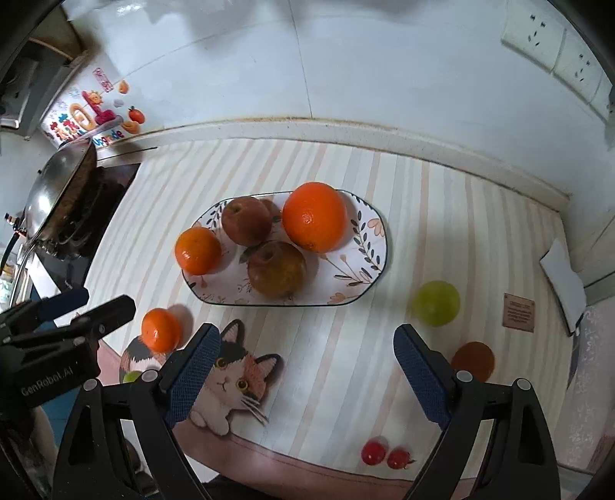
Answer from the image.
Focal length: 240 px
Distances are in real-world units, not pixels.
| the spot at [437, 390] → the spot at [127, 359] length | 429 millimetres |
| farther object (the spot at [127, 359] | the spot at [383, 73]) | the spot at [127, 359] |
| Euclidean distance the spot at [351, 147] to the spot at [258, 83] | 194 millimetres |
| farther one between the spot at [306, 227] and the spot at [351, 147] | the spot at [351, 147] |
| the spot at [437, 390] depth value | 64 millimetres |
